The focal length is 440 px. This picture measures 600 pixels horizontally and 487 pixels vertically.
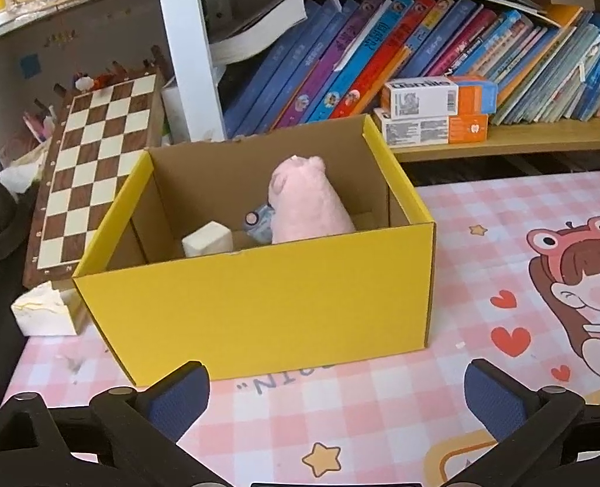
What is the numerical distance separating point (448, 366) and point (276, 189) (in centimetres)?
21.0

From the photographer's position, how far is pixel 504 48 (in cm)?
51.7

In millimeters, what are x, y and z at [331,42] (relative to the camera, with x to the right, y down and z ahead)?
(36, -257, 518)

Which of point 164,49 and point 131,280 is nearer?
point 131,280

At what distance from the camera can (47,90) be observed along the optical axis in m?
0.70

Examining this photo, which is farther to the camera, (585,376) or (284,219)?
(284,219)

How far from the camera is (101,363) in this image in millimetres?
356

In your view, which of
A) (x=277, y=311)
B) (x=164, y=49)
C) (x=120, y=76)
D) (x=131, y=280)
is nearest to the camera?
(x=131, y=280)

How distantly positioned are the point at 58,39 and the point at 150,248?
1.783 ft

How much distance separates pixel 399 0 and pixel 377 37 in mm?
59

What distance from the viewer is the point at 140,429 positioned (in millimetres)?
78

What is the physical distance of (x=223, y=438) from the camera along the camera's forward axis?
0.935 ft

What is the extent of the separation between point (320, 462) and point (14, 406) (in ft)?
0.74

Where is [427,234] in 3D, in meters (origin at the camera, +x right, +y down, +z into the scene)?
(0.078, -0.006, 0.262)

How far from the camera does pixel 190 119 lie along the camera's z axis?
0.47 m

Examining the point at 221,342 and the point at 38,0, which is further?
the point at 38,0

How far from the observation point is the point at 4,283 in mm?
408

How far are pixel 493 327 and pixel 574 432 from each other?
0.28m

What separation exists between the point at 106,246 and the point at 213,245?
104mm

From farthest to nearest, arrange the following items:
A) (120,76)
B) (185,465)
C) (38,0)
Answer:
(120,76), (38,0), (185,465)

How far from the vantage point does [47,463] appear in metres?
0.06

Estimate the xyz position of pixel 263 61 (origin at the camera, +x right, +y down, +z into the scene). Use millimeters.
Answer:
(-50, -235, 529)

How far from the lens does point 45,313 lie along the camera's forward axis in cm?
37.6
